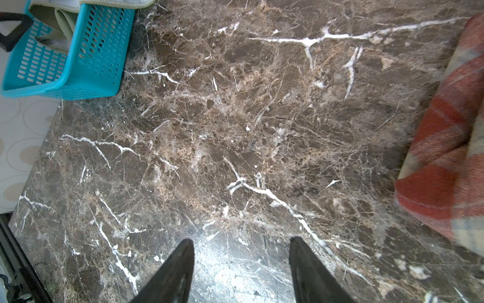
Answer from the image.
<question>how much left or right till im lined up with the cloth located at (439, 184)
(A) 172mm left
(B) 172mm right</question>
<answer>B</answer>
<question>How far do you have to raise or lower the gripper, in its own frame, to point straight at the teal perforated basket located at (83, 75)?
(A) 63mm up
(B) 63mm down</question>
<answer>A</answer>
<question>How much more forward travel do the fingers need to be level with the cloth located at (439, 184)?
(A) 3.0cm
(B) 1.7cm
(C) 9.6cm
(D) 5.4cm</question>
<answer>D</answer>
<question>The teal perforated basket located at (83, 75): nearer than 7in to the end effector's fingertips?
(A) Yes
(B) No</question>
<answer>B</answer>
